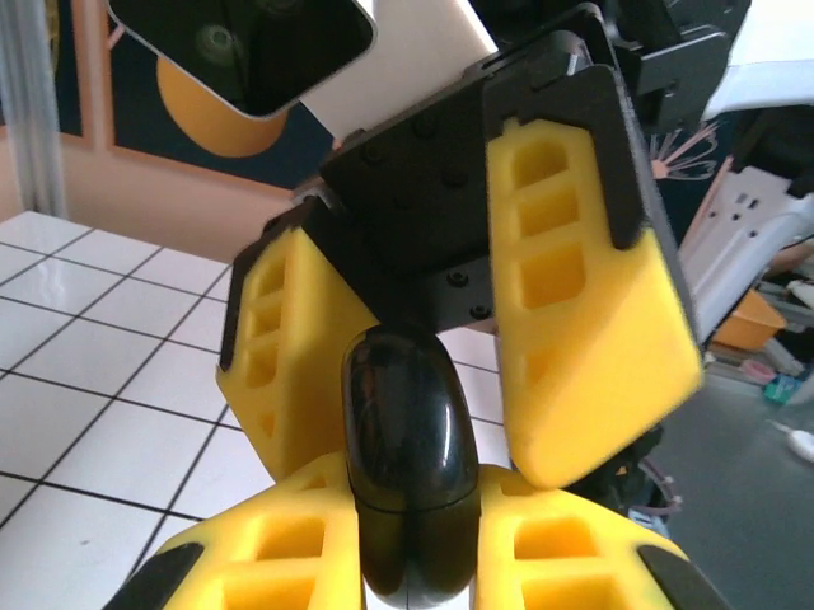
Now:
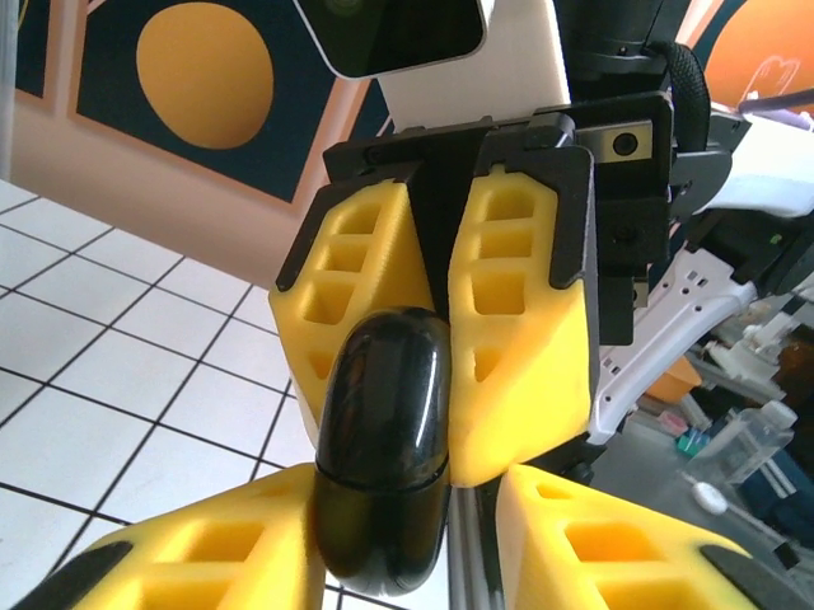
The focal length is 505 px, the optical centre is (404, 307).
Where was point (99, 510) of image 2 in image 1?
[172, 508]
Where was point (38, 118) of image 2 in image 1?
[81, 156]
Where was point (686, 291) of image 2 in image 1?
[736, 217]
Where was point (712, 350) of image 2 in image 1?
[797, 289]
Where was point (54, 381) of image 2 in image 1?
[120, 395]
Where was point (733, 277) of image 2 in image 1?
[789, 192]
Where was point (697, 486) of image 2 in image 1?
[793, 434]
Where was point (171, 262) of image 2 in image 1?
[217, 272]
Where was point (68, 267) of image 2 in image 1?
[124, 289]
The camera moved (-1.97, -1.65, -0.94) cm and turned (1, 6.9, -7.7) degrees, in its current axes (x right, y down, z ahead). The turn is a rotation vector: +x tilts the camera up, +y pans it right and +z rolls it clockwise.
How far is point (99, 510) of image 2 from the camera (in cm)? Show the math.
In image 1: (172, 508)
Lens distortion: small
Without the rotation = (172, 508) rotated by (-1, -6.9, 7.7) degrees = (64, 493)
Parallax in x = 64 - 99 = -35 px
Pixels from centre = 64 - 404 = -340 px
Depth = (focal length × move right - pixels from centre × move ahead) / parallax = (505 × (-1.97) - (-340) × (-0.94)) / (-35) = (-994.85 - 319.6) / (-35) = -1314.45 / (-35) = 37.6 cm
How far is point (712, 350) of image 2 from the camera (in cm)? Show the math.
In image 1: (797, 289)
Lens distortion: small
Without the rotation = (797, 289) rotated by (-1, -6.9, 7.7) degrees = (706, 344)
Parallax in x = 706 - 712 = -6 px, too small to triangulate
Estimated depth ≈ 125.0 cm
